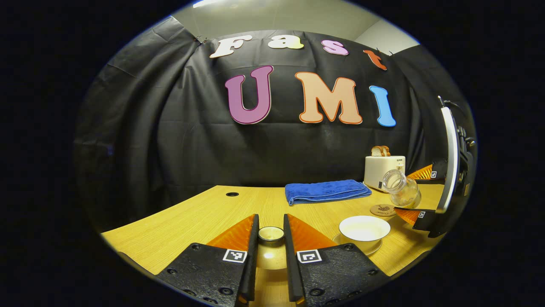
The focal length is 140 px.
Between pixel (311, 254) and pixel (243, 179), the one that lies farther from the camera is pixel (243, 179).
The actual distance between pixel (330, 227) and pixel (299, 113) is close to 546 mm.
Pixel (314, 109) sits 592 mm from the camera.
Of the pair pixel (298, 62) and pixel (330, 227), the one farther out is pixel (298, 62).
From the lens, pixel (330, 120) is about 594 mm away.
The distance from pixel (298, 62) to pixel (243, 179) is 797 mm.
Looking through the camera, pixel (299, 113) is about 609 mm away.
